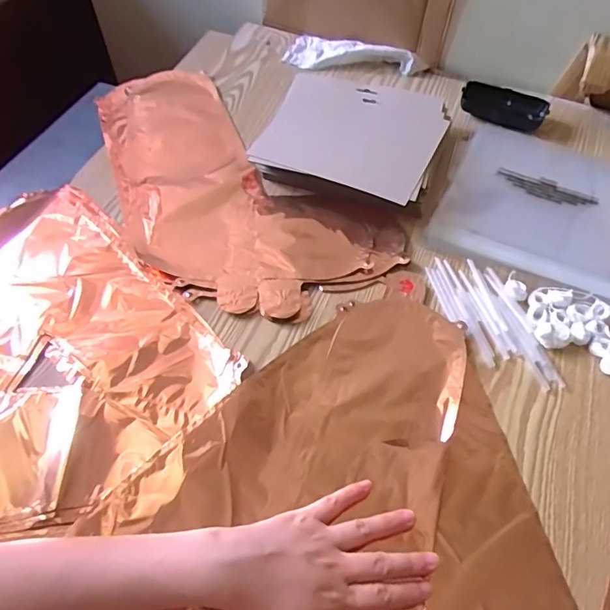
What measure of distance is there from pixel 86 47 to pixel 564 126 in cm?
96.2

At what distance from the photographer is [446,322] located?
50.0 centimetres

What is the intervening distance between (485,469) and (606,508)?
9.5 cm

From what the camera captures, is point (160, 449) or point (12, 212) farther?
point (12, 212)

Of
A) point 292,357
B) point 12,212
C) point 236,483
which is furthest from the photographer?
point 12,212

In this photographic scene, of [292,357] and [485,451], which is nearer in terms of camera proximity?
[485,451]

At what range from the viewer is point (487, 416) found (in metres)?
0.45

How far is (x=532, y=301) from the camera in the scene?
50.9cm

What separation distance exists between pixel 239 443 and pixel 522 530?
23.3 centimetres

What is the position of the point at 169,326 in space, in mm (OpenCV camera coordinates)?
(-130, 21, 493)

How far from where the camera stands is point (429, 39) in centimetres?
73.9

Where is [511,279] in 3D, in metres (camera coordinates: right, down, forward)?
(0.209, -0.025, 0.517)

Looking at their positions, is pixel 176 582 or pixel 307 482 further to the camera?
pixel 307 482

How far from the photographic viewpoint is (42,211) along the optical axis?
594mm

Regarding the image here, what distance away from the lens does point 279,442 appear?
16.93 inches

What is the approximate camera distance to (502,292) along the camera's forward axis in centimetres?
51.8

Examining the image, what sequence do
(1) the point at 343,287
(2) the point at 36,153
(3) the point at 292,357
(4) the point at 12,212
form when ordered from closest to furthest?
(3) the point at 292,357 < (1) the point at 343,287 < (4) the point at 12,212 < (2) the point at 36,153

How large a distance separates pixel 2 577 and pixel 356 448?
0.26 meters

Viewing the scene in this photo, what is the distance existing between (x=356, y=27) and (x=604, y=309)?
1.803ft

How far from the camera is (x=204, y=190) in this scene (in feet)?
2.00

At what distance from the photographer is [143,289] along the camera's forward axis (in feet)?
1.72

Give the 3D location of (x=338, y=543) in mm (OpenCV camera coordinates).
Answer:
(24, 173, 371)

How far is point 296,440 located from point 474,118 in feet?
1.67
